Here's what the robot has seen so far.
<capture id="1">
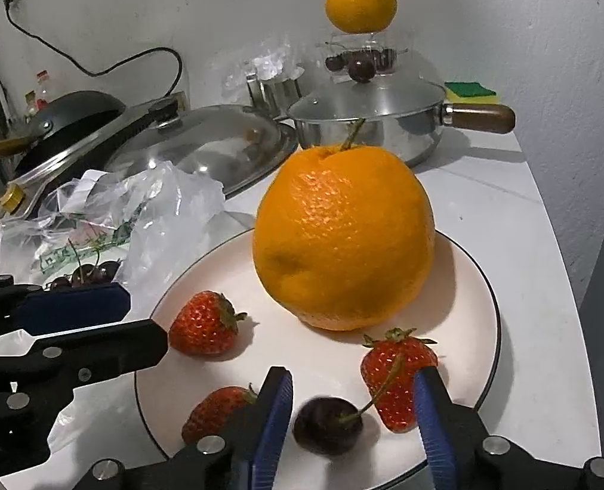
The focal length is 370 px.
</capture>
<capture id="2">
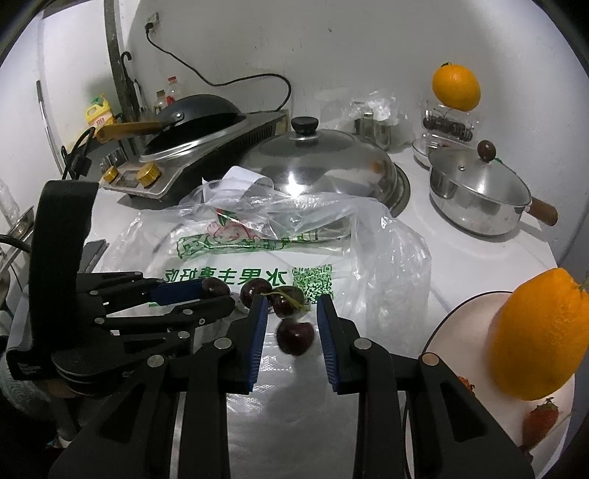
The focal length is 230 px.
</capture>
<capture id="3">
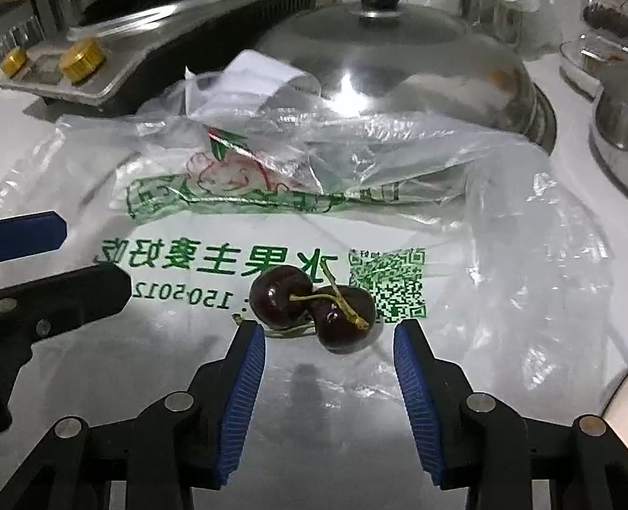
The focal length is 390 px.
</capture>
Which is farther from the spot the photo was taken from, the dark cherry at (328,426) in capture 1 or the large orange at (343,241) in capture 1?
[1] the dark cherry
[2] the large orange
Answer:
2
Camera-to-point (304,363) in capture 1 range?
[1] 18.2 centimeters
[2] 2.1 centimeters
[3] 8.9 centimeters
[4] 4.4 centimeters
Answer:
1
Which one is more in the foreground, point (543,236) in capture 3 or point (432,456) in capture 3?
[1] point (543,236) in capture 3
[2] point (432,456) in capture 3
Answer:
2
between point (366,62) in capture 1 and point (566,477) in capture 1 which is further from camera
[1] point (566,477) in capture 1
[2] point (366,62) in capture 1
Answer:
2
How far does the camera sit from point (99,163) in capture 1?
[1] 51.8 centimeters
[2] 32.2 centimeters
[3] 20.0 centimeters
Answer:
1
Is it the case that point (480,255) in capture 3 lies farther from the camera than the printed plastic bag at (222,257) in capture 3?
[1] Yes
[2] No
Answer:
2
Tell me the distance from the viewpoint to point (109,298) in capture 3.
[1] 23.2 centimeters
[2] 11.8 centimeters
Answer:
2
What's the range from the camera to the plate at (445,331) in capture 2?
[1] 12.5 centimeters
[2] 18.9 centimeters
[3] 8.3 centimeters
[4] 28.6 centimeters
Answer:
1
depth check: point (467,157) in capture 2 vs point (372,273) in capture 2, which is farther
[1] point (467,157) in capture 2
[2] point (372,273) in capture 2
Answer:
1
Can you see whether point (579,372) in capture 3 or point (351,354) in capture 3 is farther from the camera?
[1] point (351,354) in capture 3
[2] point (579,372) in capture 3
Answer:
1
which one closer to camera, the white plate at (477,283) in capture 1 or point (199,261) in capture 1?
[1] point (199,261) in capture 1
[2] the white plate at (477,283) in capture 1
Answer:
2
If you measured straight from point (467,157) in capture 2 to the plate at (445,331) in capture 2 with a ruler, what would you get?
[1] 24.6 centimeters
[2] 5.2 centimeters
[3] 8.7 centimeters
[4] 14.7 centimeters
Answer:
1
